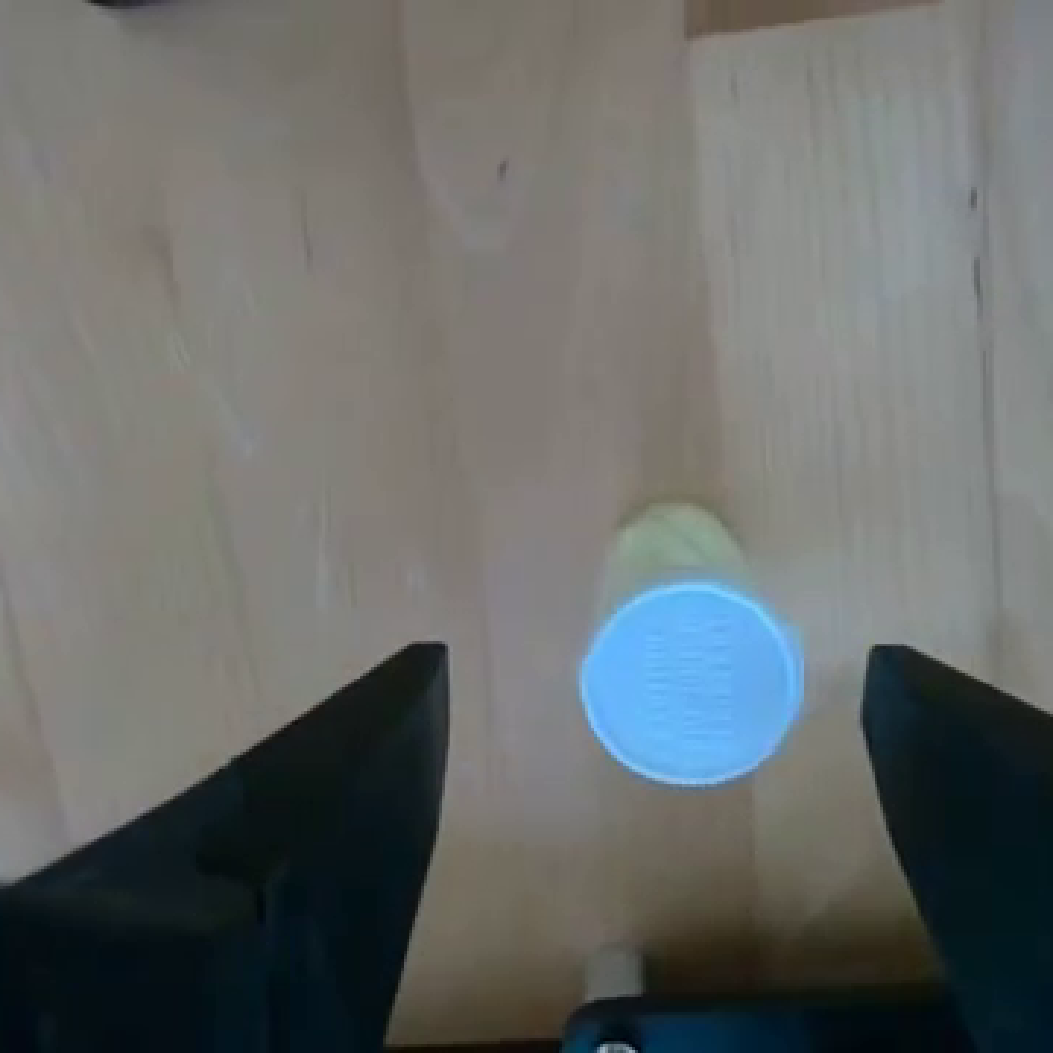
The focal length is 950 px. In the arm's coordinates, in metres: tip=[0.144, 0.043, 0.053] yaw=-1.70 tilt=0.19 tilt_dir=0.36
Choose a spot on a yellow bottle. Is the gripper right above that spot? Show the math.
Yellow bottle: pixel (691, 674)
Spot straight below the gripper: (660, 662)
Offset right in the picture: about 0.004 m
Offset up in the picture: about -0.001 m
Picture right, in the arm's axes = (cos(yaw), sin(yaw)) = (cos(-1.70), sin(-1.70)) = (-0.129, -0.992)
Picture up, in the arm's axes = (-sin(yaw), cos(yaw)) = (0.992, -0.129)
Move = offset right * picture right + offset up * picture up = 0.004 * (-0.129, -0.992) + (-0.001) * (0.992, -0.129) = (-0.002, -0.004) m
Goal = tip + move = (0.144, 0.043) + (-0.002, -0.004) = (0.142, 0.039) m
Length of the move = sqrt((-0.002)^2 + (-0.004)^2) = 0.004 m
Lined up (within 0.02 m)? 0.004 < 0.02, so yes
